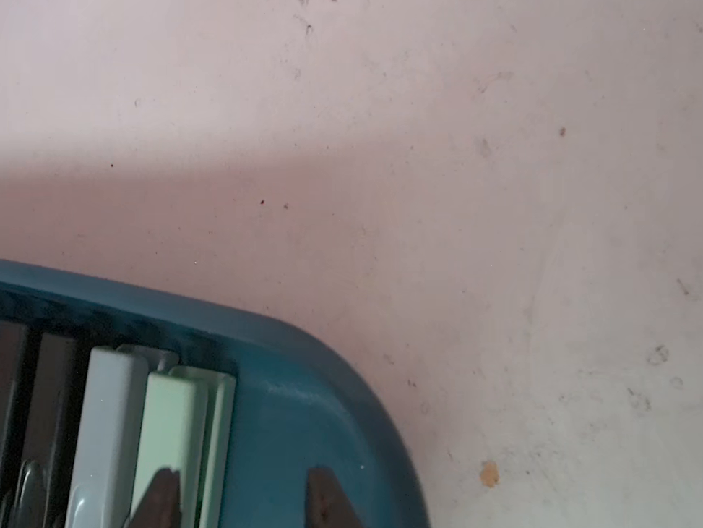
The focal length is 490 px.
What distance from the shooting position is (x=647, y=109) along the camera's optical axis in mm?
190

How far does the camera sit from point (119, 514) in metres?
0.18

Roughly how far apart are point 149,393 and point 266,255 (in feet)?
0.24

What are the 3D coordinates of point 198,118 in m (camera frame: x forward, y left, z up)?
(0.228, 0.077, 0.068)

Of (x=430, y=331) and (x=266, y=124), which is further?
(x=266, y=124)

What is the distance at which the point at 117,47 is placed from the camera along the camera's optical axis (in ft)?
0.81

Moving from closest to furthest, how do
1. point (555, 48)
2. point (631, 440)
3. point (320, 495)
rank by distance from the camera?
point (320, 495)
point (631, 440)
point (555, 48)

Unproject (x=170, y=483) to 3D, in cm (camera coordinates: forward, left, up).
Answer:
(8.5, 3.3, -3.6)

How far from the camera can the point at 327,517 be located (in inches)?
3.39

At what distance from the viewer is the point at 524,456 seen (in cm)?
18.3

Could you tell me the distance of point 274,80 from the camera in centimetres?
22.2

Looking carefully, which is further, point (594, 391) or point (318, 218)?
point (318, 218)

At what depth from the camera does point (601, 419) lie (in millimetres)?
180

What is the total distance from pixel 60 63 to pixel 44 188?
0.08 meters

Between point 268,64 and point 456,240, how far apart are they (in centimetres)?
11.5

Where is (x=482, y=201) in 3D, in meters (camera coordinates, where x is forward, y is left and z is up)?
(0.196, -0.046, 0.023)

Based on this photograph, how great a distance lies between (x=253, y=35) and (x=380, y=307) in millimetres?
137

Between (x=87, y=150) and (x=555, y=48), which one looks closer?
(x=555, y=48)

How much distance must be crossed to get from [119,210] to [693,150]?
23.3 centimetres

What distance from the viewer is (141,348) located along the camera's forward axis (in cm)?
19.3

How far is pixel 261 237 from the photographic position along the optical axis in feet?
0.70

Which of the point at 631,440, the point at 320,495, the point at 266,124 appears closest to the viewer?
the point at 320,495

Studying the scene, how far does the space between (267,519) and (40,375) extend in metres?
0.11
